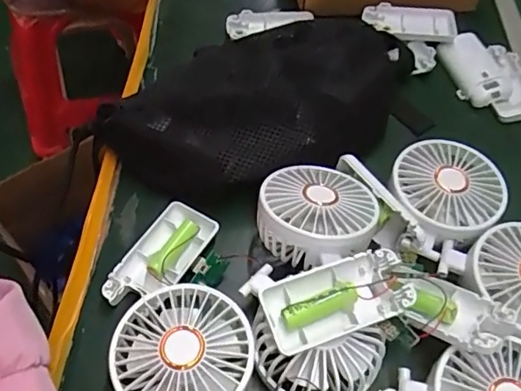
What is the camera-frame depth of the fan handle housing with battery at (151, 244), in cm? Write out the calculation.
Opposite edges: (195, 210), (112, 306)
Actual span parallel to the image plane ≈ 9.6 cm
Span in the image = √((195 - 112)² + (306 - 210)²) = 127 px
Focal length ≈ 510 px
Depth = focal length · actual span / span in the image = 510 · 9.6 / 127 = 38.6 cm
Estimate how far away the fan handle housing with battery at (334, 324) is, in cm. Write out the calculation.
Opposite edges: (273, 338), (413, 285)
Actual span parallel to the image plane ≈ 9.6 cm
Span in the image = √((413 - 273)² + (338 - 285)²) = 150 px
Depth = focal length · actual span / span in the image = 510 · 9.6 / 150 = 32.6 cm
